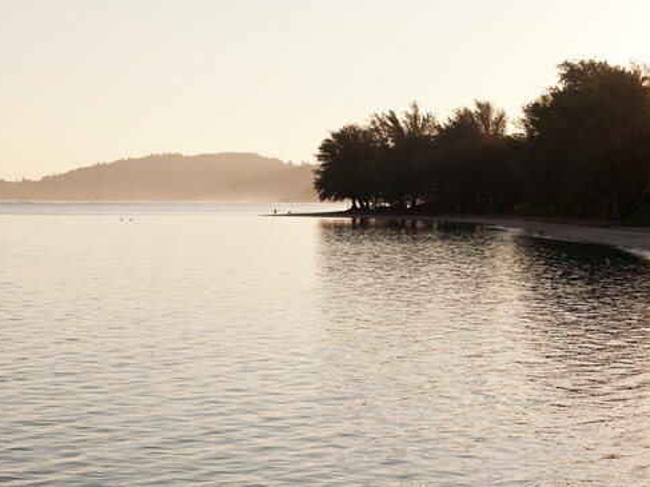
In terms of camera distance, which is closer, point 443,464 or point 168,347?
point 443,464

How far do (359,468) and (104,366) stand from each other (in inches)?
440

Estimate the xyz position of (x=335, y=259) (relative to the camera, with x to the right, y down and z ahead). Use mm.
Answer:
(750, 1127, 68141)

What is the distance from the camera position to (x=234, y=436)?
17574 millimetres

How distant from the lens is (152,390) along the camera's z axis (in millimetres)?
21904

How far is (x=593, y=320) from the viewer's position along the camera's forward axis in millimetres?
33279

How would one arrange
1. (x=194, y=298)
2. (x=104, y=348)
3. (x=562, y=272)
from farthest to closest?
(x=562, y=272) > (x=194, y=298) > (x=104, y=348)

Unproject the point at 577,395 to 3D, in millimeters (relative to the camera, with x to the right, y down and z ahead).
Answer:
(5484, 3308, 21136)

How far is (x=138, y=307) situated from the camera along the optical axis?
3866 centimetres

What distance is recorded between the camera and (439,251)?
7468cm

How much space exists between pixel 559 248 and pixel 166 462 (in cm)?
6422

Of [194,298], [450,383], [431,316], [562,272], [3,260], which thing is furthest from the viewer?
[3,260]

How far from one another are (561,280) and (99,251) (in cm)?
4319

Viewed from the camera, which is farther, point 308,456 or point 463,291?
point 463,291

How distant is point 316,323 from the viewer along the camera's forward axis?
33.7m

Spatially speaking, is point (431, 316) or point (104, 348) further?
point (431, 316)

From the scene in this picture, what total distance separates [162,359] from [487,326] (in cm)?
1187

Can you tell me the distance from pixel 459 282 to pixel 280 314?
49.2 ft

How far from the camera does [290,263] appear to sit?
64913 mm

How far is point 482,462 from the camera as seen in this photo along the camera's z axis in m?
16.1

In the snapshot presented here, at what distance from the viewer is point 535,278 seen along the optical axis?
5093 cm

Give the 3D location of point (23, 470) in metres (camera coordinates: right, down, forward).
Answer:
(-4.81, 3.62, 15.40)

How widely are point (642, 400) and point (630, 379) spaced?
93.3 inches
